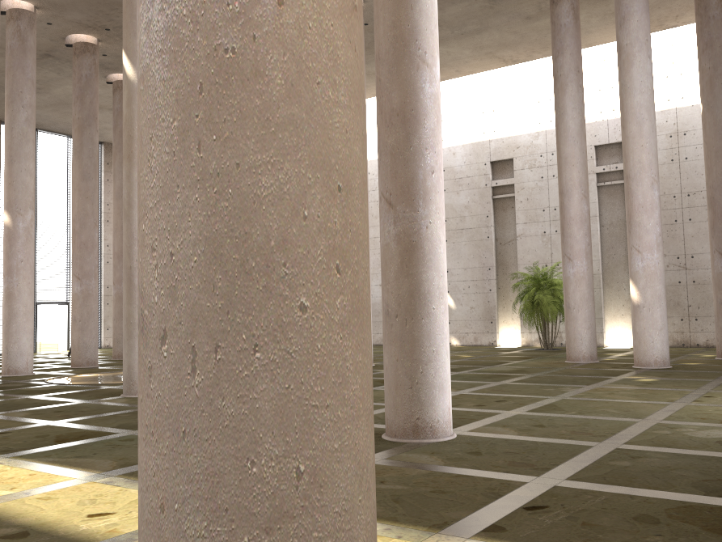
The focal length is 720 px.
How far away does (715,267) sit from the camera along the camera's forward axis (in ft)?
62.8

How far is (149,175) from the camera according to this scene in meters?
2.27

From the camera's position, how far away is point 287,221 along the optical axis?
85.2 inches

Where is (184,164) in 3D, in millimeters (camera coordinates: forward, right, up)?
(2177, -537, 324)

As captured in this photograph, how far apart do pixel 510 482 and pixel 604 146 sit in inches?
883

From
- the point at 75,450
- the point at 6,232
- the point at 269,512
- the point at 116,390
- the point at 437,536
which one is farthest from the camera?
the point at 6,232

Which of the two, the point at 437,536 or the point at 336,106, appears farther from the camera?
the point at 437,536

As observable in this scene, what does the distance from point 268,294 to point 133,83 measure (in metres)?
13.1

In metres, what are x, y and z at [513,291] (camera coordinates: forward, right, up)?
(25.48, 5.42, -0.73)

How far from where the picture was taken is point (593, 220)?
1034 inches

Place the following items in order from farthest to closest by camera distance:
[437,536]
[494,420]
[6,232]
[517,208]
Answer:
[517,208] > [6,232] > [494,420] > [437,536]

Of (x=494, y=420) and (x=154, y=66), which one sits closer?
(x=154, y=66)

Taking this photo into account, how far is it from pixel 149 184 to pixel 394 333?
6.29 m

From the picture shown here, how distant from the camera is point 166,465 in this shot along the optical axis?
2.17 m

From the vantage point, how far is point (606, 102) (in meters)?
26.1

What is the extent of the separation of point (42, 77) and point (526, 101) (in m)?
18.4

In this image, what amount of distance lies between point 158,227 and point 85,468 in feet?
19.1

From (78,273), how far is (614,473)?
1934cm

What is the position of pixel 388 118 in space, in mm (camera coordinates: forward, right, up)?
(8529, 328, 1821)

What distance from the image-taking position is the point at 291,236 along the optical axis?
217 centimetres

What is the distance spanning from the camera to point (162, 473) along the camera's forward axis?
2.17m

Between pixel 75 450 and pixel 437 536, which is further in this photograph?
pixel 75 450

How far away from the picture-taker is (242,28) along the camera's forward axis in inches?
85.3
